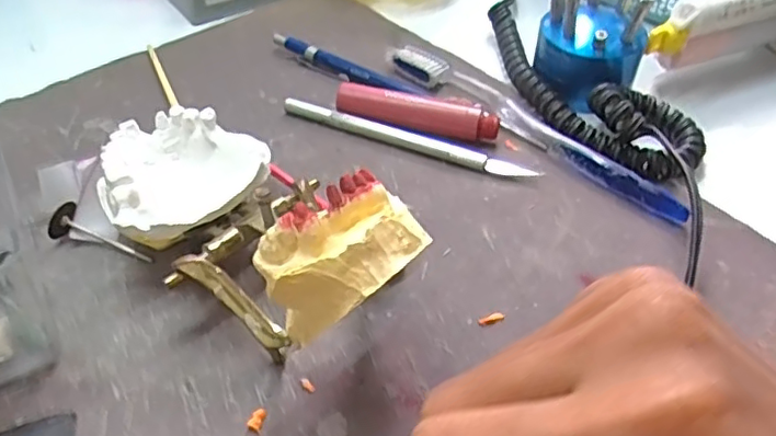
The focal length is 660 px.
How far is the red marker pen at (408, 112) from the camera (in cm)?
35.1
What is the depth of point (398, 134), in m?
0.340
